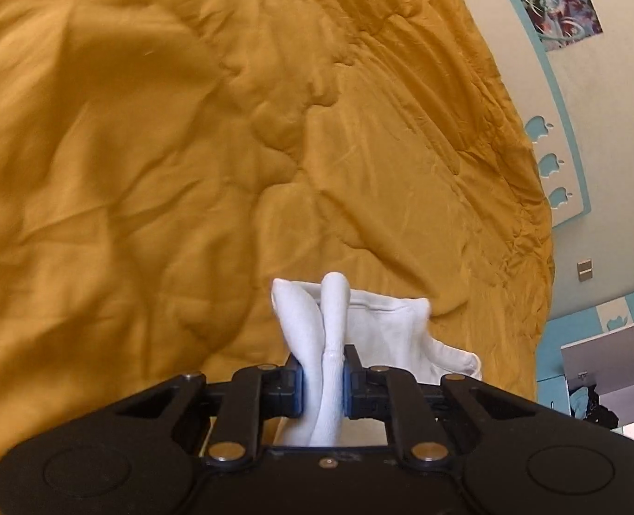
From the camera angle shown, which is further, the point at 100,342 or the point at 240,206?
the point at 240,206

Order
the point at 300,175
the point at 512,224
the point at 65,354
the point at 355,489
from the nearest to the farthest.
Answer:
1. the point at 355,489
2. the point at 65,354
3. the point at 300,175
4. the point at 512,224

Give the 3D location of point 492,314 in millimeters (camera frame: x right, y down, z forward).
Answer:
(317, 101, 562)

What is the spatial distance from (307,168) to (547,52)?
114.9 cm

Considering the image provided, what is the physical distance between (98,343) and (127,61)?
11.0 centimetres

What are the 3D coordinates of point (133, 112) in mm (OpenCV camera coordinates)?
(-74, -58, 116)

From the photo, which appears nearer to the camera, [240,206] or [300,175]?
[240,206]

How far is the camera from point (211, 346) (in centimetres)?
14.1

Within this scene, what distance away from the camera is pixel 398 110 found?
449 mm

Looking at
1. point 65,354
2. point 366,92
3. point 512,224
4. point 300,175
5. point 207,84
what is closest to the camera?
point 65,354

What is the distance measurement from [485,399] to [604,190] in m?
1.600

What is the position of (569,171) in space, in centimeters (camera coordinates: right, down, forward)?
(97.9, -35.0, 105.5)

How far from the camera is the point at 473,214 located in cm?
67.7

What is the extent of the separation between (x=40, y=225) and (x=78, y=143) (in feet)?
0.107

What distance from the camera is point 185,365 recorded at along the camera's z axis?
12.8 cm

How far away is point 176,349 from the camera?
12.5 centimetres

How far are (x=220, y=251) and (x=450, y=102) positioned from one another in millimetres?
636

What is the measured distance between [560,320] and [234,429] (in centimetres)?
222.9

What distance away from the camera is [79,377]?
0.282 ft

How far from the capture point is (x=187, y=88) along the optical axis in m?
0.140

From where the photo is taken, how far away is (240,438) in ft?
0.204

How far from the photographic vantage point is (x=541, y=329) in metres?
1.015

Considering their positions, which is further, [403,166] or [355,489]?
[403,166]
